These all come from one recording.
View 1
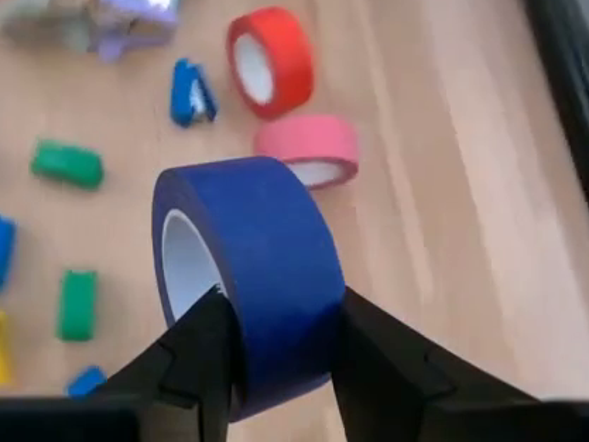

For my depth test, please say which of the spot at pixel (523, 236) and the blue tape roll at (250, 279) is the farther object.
The spot at pixel (523, 236), I'd say.
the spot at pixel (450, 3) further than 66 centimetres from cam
No
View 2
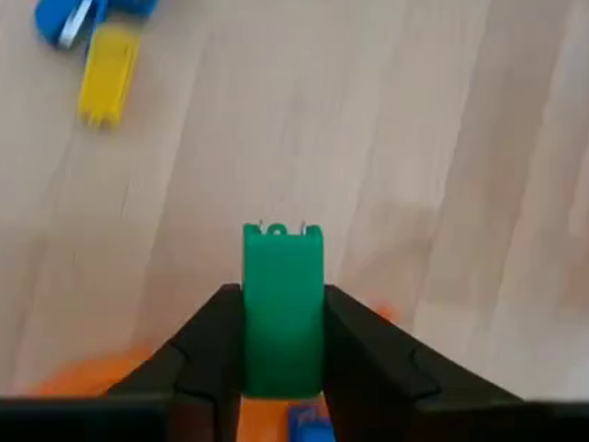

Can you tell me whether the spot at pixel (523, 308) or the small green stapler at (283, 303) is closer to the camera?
It's the small green stapler at (283, 303).
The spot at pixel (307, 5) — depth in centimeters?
22 centimetres from the camera.
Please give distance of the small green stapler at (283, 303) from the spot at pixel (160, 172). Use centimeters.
Best guess: 13 centimetres.
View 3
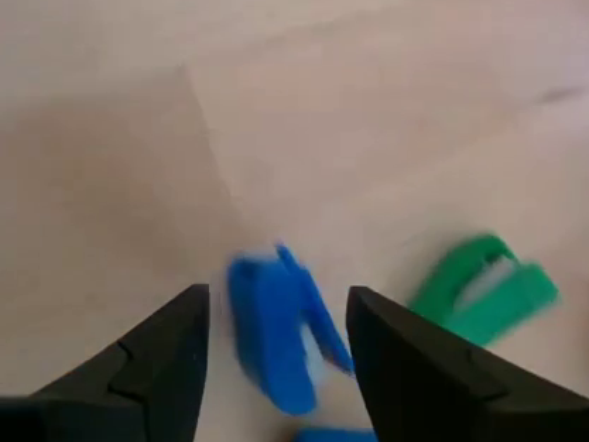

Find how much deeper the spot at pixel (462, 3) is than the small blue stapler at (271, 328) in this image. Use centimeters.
I'd say 3 centimetres.
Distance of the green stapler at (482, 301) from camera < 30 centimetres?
Yes
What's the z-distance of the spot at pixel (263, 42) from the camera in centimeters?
11 centimetres, roughly.
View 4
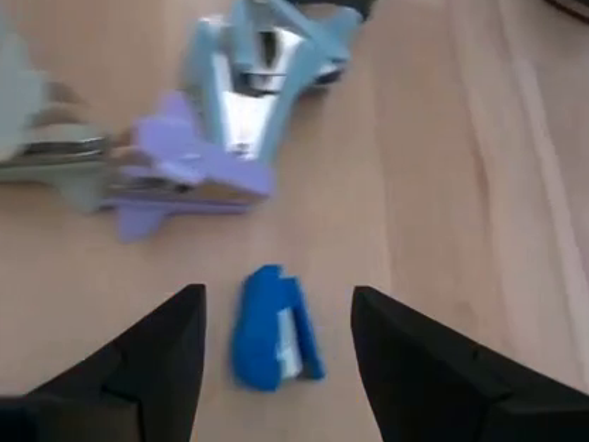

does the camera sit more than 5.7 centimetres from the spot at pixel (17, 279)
Yes
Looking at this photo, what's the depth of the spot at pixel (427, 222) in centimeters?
I'd say 20 centimetres.
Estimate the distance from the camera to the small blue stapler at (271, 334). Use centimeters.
I'd estimate 14 centimetres.
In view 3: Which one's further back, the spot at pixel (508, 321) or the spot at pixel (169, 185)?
That's the spot at pixel (508, 321).
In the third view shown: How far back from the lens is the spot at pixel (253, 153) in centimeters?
Close to 12 centimetres.
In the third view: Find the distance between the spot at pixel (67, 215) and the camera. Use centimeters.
Maybe 10 centimetres.
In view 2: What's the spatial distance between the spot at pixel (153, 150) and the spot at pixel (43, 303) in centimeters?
Looks like 8 centimetres.
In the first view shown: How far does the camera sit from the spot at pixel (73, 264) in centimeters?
Depth: 25 centimetres.
